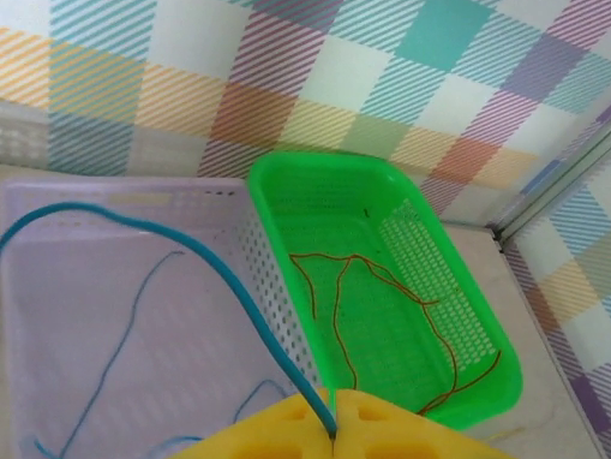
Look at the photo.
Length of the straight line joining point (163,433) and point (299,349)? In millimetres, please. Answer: Measured point to point, point (163,433) and point (299,349) are 148 mm apart.
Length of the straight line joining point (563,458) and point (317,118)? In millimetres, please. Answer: Measured point to point, point (563,458) and point (317,118) are 558 mm apart.
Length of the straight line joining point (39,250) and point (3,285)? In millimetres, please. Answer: Measured point to point, point (39,250) and point (3,285) are 118 mm apart.
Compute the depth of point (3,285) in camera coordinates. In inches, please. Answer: The camera sees point (3,285) at a depth of 15.3 in.
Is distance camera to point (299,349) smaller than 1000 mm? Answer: yes
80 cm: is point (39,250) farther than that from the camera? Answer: no
